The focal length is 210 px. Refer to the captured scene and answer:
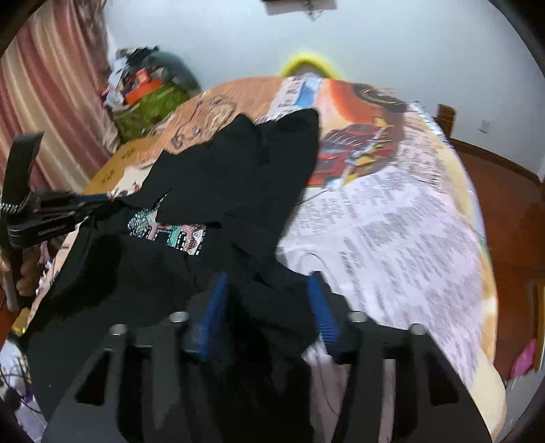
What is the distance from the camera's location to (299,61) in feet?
3.236

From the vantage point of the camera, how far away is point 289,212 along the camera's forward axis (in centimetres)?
19.5

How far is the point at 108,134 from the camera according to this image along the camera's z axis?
4.283 ft

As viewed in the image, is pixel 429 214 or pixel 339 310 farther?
pixel 429 214

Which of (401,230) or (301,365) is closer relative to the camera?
(301,365)

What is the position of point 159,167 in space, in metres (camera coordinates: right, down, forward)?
(-0.216, -0.119, 0.375)

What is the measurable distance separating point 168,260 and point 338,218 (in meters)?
0.172

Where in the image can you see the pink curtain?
(51, 112)

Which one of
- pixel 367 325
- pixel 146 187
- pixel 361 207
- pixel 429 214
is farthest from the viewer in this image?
pixel 146 187

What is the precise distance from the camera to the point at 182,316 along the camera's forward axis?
0.246 ft

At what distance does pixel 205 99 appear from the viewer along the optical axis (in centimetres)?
57.6

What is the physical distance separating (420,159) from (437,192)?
0.291 ft

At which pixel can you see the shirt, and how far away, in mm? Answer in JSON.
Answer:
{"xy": [245, 177], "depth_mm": 243}

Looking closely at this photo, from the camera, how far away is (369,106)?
0.376 m

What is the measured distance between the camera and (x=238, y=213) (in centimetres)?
20.5

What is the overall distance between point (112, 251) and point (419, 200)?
360mm

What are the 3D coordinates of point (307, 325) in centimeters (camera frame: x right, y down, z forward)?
(2.9, 7.0, 13.6)

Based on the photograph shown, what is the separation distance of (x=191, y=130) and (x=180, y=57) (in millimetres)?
1178

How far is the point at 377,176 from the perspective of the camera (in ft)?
0.660
